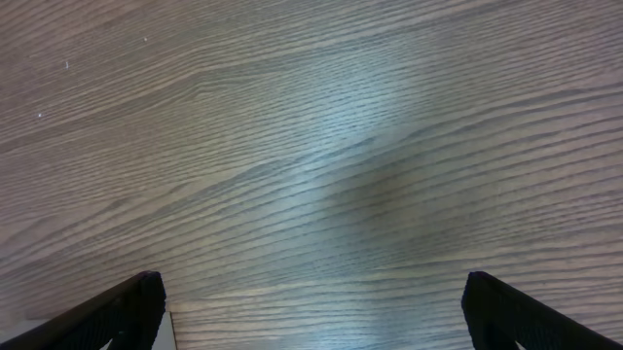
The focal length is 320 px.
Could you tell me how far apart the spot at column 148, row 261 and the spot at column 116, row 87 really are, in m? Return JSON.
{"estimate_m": 0.183}

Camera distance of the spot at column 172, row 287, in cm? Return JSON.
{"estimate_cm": 33.0}

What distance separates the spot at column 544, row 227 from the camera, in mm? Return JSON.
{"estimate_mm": 266}

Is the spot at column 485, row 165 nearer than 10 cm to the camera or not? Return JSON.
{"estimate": false}

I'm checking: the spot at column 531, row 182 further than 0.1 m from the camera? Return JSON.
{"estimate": true}

